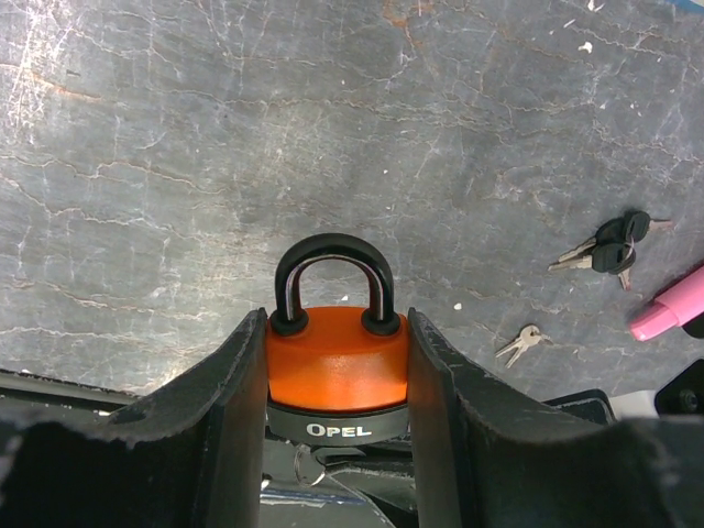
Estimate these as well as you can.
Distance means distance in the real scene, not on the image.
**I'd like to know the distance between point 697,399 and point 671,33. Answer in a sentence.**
Taking depth into account, point 697,399 and point 671,33 are 260mm apart.

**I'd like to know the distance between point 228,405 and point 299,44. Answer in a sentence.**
Taking depth into account, point 228,405 and point 299,44 are 226mm apart.

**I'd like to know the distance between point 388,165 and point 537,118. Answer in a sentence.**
Taking depth into account, point 388,165 and point 537,118 are 110mm apart.

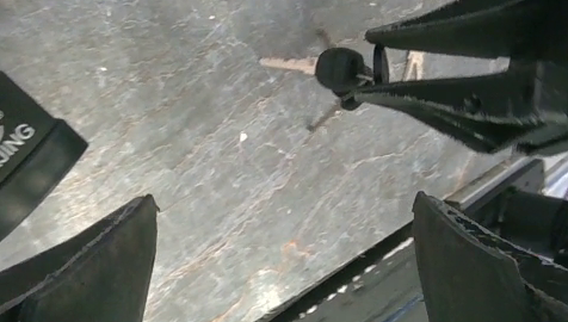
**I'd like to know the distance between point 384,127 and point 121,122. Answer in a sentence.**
Taking depth into account, point 384,127 and point 121,122 are 217mm apart.

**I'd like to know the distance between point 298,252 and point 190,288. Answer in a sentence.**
Taking depth into account, point 298,252 and point 190,288 are 87mm apart.

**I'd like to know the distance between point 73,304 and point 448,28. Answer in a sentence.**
Taking depth into account, point 73,304 and point 448,28 are 206mm apart.

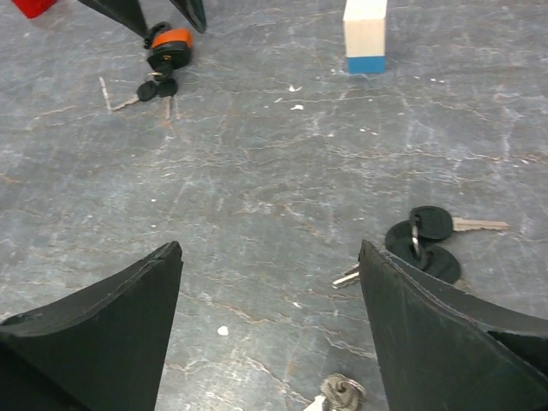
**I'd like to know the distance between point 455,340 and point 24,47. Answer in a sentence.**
Taking depth into account, point 455,340 and point 24,47 are 636mm apart.

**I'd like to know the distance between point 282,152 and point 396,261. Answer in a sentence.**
Taking depth into account, point 282,152 and point 396,261 are 213mm apart.

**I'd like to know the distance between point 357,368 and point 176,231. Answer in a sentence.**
Taking depth into account, point 357,368 and point 176,231 are 174mm apart.

